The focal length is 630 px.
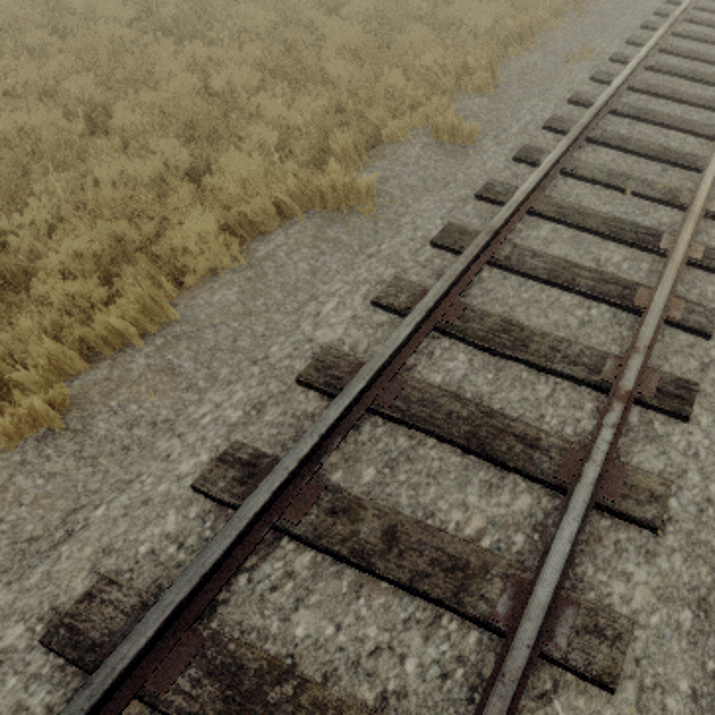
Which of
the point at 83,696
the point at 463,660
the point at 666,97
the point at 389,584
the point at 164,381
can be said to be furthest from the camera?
the point at 666,97

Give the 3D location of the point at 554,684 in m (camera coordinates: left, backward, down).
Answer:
(-0.94, -2.82, 1.57)

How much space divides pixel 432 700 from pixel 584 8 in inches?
520

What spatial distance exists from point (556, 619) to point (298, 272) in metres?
3.60

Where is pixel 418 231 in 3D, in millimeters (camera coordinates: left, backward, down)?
(-594, -5791, -1131)

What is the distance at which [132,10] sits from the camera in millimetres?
10760

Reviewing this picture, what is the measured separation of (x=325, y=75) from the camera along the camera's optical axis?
926 centimetres

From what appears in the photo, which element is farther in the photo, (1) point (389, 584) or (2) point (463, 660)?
(1) point (389, 584)

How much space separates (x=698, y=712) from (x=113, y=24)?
1075 centimetres

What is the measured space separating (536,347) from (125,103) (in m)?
6.74

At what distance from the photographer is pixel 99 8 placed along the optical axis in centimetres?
1061

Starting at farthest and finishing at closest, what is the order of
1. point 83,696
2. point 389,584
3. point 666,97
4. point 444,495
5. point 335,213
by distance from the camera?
1. point 666,97
2. point 335,213
3. point 444,495
4. point 389,584
5. point 83,696

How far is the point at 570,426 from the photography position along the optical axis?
400 cm

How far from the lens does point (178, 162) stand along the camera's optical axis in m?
7.30

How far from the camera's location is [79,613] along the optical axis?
320 centimetres

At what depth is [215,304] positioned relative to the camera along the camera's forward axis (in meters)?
5.28

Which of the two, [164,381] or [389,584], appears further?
[164,381]

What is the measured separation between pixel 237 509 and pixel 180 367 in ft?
4.86

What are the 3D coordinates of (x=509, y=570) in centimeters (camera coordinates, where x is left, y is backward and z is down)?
(-81, -321, 114)

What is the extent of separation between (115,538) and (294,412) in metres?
1.23

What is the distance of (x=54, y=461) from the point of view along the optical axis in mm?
4158

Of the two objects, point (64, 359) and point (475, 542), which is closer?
point (475, 542)

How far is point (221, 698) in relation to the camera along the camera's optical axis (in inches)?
112
